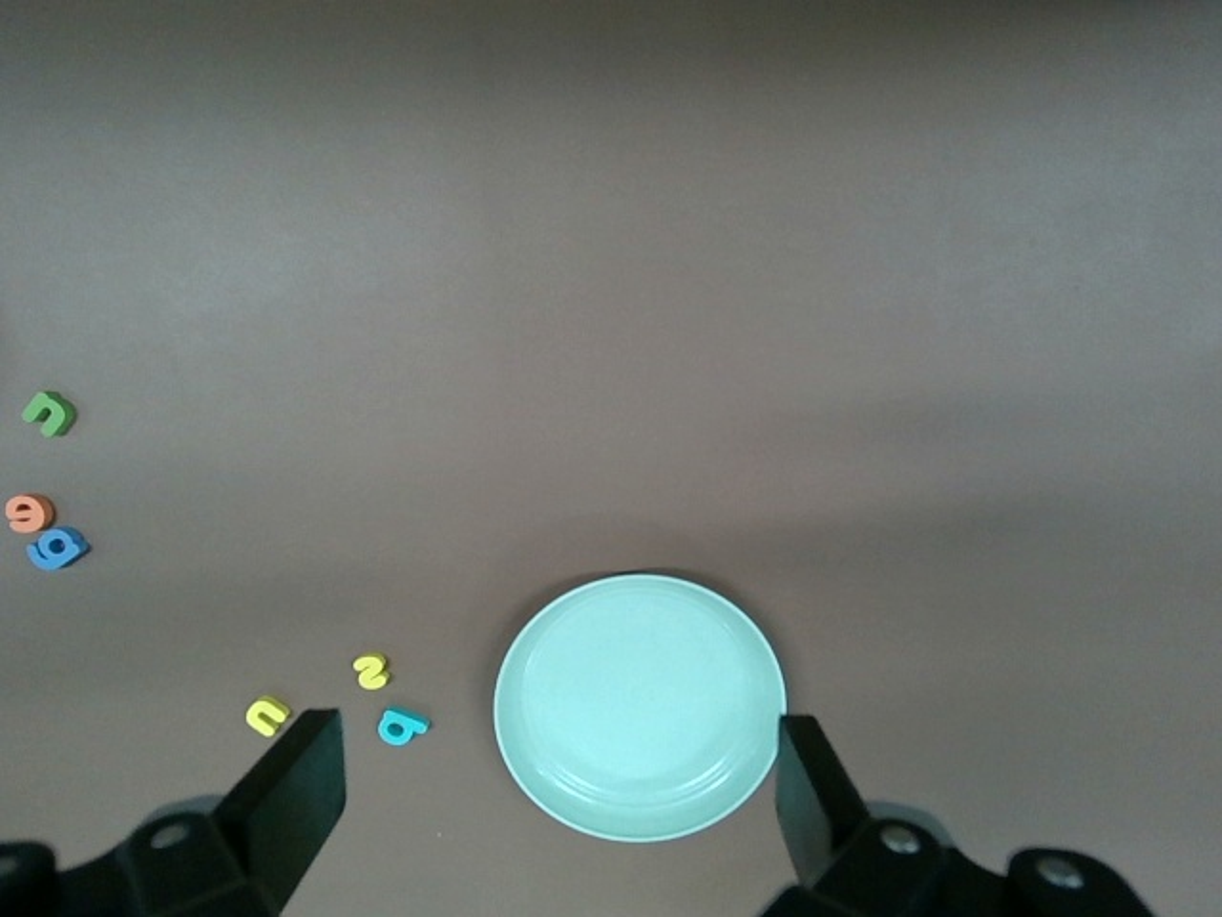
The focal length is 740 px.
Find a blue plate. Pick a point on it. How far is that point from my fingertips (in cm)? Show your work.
Where the fingertips would meet: at (566, 730), depth ≈ 16.4 cm
Blue plate: at (638, 705), depth ≈ 51.9 cm
Forward = object depth - fingertip depth = 51.9 - 16.4 = 35.5 cm
Right of the fingertips ≈ 2.7 cm
Down from the fingertips ≈ 11.2 cm
Distance = √(forward² + right² + down²) = √(35.5² + 2.7² + 11.2²) = 37.3 cm
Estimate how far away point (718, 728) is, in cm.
51.9
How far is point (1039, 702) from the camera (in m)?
0.524
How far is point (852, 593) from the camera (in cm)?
50.8
